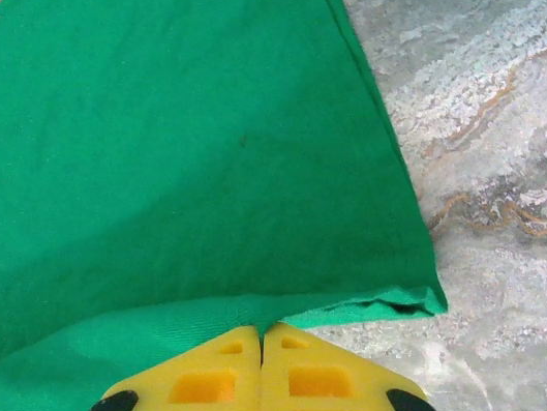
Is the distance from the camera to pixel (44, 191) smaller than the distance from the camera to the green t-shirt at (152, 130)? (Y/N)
N
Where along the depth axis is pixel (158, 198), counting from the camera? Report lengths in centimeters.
27.6
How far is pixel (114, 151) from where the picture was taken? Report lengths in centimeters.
29.2
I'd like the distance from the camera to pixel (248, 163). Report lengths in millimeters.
244
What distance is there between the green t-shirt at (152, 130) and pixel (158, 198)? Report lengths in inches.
1.8
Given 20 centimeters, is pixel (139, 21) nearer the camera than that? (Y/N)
N
